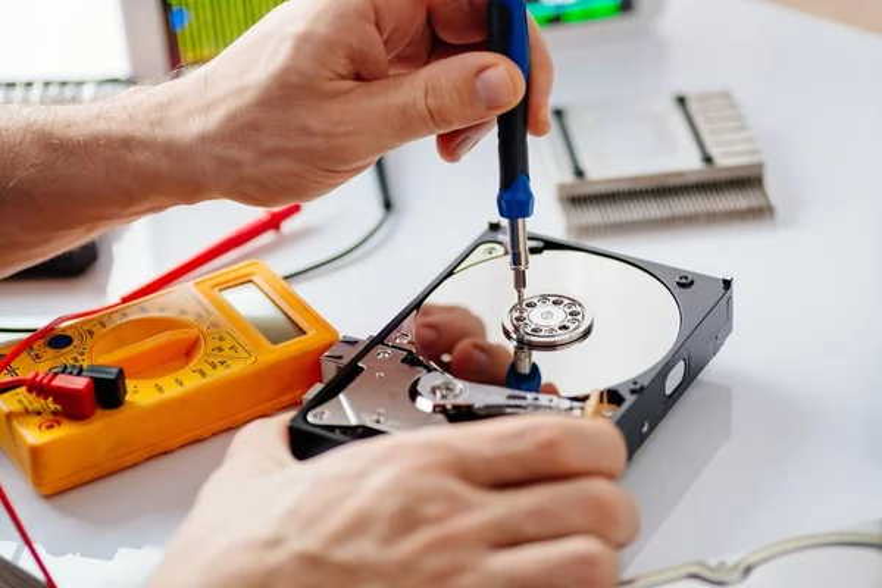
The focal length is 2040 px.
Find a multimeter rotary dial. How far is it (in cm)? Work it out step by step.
Pixel: (150, 347)
Edges: (91, 350), (205, 343)
Span in the image = sqrt((205 - 91)^2 + (350 - 343)^2) = 114 px
Actual span ≈ 4.1 cm
Depth = focal length * actual span / span in the image = 2040 * 4.1 / 114 = 73.4 cm
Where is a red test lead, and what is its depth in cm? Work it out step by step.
Pixel: (216, 250)
Edges: (121, 303), (299, 205)
Span in the image = sqrt((299 - 121)^2 + (303 - 205)^2) = 203 px
Actual span ≈ 8.3 cm
Depth = focal length * actual span / span in the image = 2040 * 8.3 / 203 = 83.4 cm
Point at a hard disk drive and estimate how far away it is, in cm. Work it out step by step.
Pixel: (559, 330)
Edges: (307, 396), (731, 307)
Span in the image = sqrt((731 - 307)^2 + (396 - 307)^2) = 433 px
Actual span ≈ 15.2 cm
Depth = focal length * actual span / span in the image = 2040 * 15.2 / 433 = 71.6 cm
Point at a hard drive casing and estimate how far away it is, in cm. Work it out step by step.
Pixel: (632, 391)
Edges: (293, 418), (729, 325)
Span in the image = sqrt((729 - 293)^2 + (418 - 325)^2) = 446 px
Actual span ≈ 15.6 cm
Depth = focal length * actual span / span in the image = 2040 * 15.6 / 446 = 71.4 cm
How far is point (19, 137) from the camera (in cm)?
80.0
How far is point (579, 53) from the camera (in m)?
0.964
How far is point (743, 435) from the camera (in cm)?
71.1
